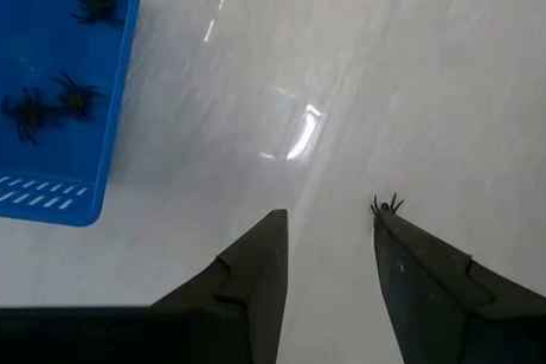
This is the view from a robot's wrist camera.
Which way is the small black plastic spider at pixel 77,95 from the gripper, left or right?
left
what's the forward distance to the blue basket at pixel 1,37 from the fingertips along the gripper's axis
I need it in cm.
14.0 centimeters
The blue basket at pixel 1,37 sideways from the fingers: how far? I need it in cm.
18.7 centimeters left
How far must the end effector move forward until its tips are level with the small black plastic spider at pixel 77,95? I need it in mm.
138 millimeters
